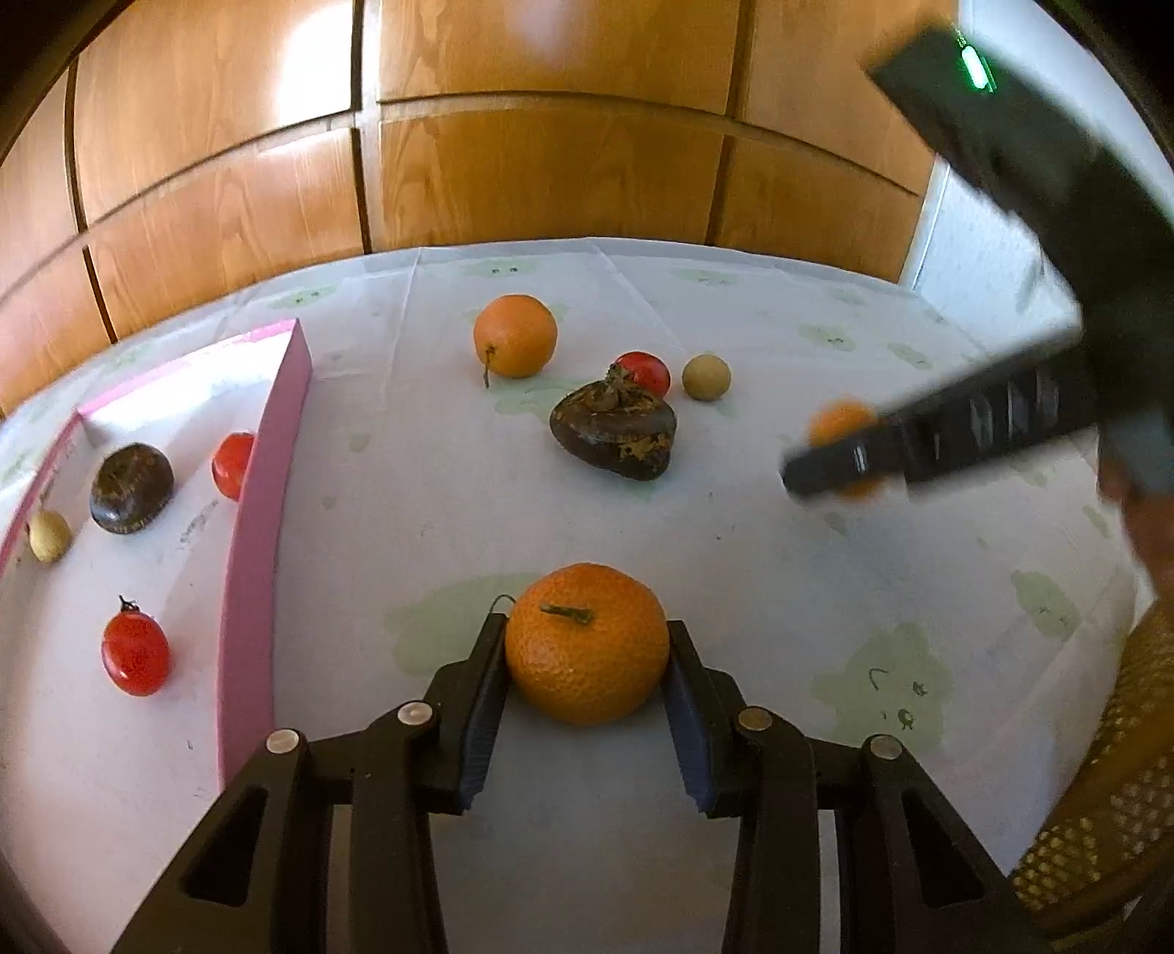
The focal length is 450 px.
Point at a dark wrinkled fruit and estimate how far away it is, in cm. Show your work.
Location: (613, 425)
Opposite edges: (573, 392), (667, 467)
Size in pixels = √((667 − 573)² + (467 − 392)²) = 120 px
Actual size ≈ 4.7 cm
Depth = focal length × actual size / size in pixels = 450 × 4.7 / 120 = 17.6 cm
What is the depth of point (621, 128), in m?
0.343
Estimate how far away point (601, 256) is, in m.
0.370
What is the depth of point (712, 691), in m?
0.084
